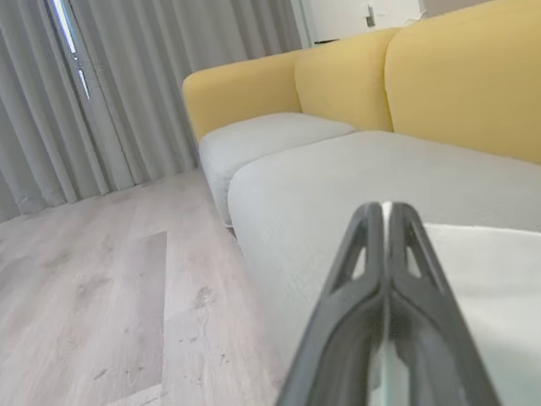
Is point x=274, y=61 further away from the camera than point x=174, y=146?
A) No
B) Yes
A
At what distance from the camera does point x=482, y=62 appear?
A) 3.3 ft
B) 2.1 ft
A
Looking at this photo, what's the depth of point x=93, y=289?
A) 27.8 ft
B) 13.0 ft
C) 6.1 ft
C
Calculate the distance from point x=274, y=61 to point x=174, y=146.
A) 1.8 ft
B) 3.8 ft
B
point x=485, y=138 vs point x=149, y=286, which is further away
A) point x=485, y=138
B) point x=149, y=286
B
